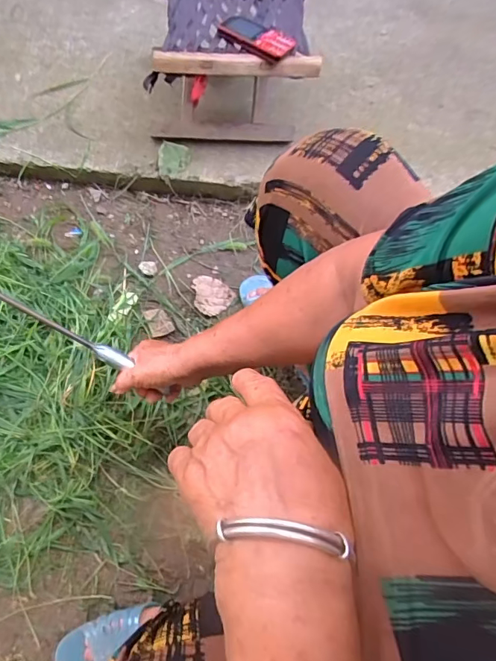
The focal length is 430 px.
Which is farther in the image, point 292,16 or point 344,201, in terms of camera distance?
point 292,16

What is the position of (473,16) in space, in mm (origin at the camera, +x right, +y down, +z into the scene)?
(502, -747, 1208)

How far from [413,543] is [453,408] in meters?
0.064

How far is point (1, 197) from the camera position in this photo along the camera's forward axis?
2.637 feet

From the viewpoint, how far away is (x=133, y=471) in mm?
637

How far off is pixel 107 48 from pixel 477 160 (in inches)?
32.92

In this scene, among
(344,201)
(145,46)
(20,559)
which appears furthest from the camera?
(145,46)

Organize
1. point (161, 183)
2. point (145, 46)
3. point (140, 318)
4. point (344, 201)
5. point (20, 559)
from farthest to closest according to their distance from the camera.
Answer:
point (145, 46) → point (161, 183) → point (140, 318) → point (20, 559) → point (344, 201)

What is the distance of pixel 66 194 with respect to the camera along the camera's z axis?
0.830 metres

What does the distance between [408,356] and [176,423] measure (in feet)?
1.694

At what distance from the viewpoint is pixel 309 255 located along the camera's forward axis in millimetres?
431

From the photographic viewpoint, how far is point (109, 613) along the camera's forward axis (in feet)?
1.793

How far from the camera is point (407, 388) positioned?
0.240 m

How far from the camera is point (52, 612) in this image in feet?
1.774

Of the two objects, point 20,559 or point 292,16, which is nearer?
point 20,559

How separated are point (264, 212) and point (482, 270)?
0.242m

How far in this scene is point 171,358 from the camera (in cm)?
48.0

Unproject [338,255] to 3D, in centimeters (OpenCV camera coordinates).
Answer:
(6.6, -6.1, 39.1)

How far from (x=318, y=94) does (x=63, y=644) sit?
3.649 feet

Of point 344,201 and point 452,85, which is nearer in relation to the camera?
point 344,201

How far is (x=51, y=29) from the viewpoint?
37.93 inches

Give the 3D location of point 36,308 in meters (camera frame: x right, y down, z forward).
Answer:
(-0.379, -0.037, 0.697)

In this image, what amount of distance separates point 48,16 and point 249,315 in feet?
3.446
